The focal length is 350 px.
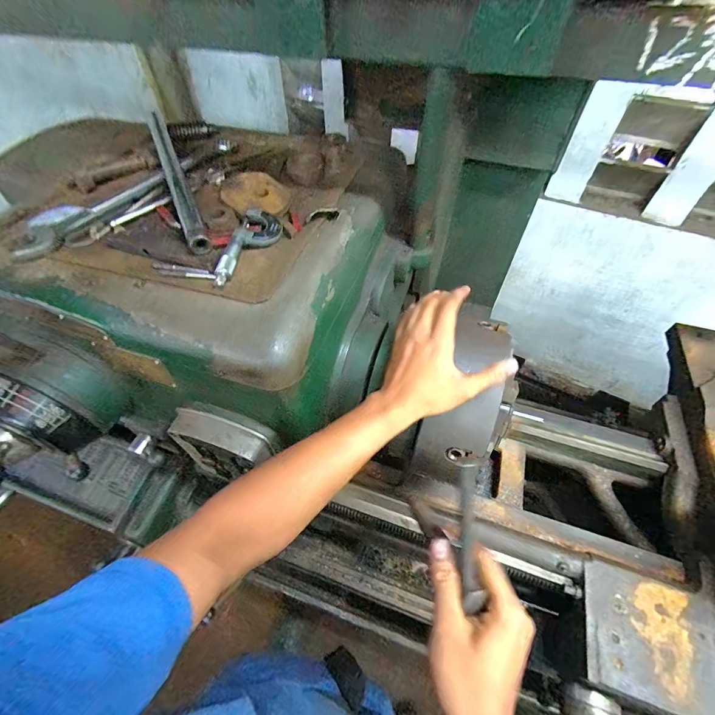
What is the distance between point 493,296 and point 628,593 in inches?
37.86

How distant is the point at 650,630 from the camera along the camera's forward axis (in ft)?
1.52

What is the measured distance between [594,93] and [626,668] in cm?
130.1

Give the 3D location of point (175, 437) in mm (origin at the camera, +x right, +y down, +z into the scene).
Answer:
(-238, 104, 456)

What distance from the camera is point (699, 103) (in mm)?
926

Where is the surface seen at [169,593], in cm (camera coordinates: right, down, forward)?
(-14.2, 17.8, 26.4)

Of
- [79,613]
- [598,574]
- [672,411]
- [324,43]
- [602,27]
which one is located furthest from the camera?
[672,411]

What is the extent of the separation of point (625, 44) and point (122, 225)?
0.59m

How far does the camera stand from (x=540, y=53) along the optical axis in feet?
1.06

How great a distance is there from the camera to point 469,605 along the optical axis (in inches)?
10.92

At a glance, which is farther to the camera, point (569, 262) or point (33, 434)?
point (569, 262)

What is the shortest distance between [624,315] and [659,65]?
1.35m

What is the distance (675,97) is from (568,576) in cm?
122.8

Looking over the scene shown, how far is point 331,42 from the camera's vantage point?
38.1 centimetres

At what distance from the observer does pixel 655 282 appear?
1285 mm

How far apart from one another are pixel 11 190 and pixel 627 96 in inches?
59.73

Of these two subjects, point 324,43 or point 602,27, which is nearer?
point 602,27

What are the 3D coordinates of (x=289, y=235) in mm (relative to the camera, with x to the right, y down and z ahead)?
(-86, -154, 442)

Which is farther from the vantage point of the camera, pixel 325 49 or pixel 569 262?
pixel 569 262

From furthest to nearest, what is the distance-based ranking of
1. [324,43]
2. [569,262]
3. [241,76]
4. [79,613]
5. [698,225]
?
[241,76]
[569,262]
[698,225]
[324,43]
[79,613]

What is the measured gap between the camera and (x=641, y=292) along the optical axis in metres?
1.33

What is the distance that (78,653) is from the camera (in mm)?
217

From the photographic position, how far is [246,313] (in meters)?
0.36
